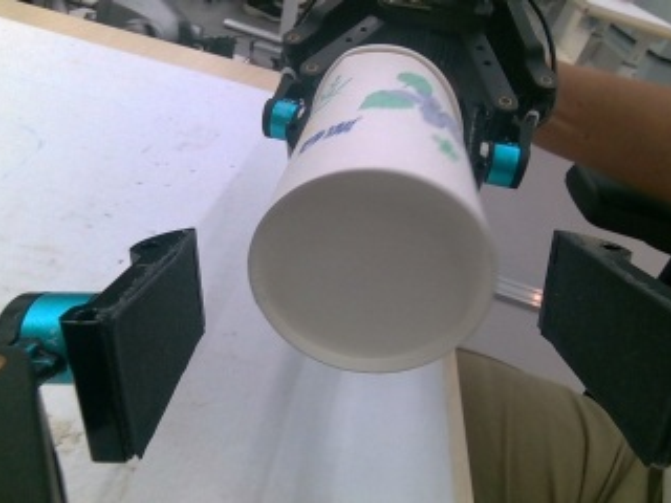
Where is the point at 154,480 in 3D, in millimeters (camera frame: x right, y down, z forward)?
(-74, 94, 185)

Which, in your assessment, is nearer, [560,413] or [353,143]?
[353,143]

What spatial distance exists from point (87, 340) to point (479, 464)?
33.3 centimetres

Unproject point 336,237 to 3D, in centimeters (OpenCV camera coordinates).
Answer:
(0.0, -0.3, 9.6)

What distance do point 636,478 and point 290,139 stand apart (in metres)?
0.37

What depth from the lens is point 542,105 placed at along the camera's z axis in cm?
18.6

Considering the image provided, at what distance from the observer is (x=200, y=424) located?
0.21 meters

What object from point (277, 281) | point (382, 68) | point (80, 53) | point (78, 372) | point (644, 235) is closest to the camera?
point (78, 372)

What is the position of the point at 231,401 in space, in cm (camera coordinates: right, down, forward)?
(-5.0, 7.2, 21.9)

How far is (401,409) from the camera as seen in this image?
0.785 ft

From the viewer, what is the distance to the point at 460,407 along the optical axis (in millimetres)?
249

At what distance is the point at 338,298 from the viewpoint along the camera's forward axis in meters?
0.11

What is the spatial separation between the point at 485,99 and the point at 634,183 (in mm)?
248

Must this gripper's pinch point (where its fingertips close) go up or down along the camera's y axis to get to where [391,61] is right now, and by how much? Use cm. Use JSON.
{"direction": "up", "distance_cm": 7.1}

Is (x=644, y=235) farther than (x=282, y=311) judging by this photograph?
Yes

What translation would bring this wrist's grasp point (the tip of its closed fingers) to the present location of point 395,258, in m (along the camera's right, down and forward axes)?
(0.005, -0.006, -0.012)

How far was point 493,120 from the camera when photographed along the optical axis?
17.6 centimetres

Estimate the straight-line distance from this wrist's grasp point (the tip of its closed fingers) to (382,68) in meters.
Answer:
0.07

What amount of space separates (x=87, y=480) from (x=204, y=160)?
9.98 inches

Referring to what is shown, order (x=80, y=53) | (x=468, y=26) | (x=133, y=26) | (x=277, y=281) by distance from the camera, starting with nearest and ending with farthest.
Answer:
(x=277, y=281), (x=468, y=26), (x=80, y=53), (x=133, y=26)

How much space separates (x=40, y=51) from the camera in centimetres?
44.5

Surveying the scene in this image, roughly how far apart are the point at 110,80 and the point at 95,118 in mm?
79

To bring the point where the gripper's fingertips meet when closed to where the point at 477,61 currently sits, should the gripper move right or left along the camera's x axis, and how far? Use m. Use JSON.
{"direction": "right", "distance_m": 0.050}

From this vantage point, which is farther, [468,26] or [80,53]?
[80,53]

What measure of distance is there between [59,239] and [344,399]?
7.55 inches

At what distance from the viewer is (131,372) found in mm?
74

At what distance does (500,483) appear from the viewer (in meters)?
0.33
